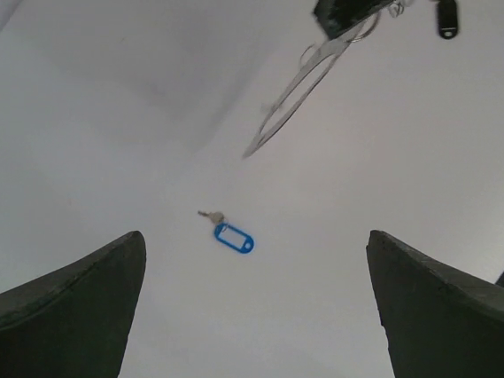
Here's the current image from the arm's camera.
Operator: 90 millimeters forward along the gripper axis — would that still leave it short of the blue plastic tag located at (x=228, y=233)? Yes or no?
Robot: yes
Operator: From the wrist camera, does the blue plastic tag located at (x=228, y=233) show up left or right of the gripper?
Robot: left
